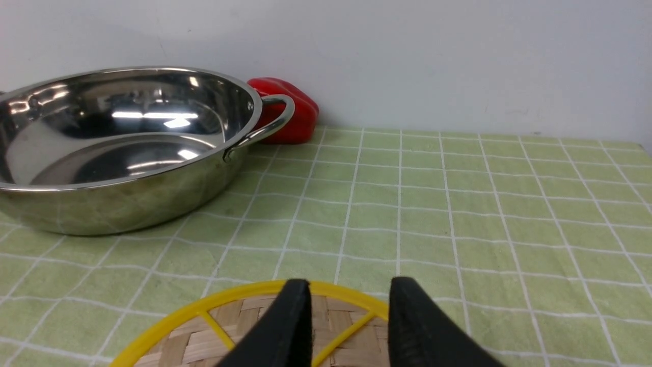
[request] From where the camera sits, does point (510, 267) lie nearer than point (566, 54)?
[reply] yes
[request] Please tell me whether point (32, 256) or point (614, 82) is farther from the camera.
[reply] point (614, 82)
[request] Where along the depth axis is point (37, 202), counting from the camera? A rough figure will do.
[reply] ~32 cm
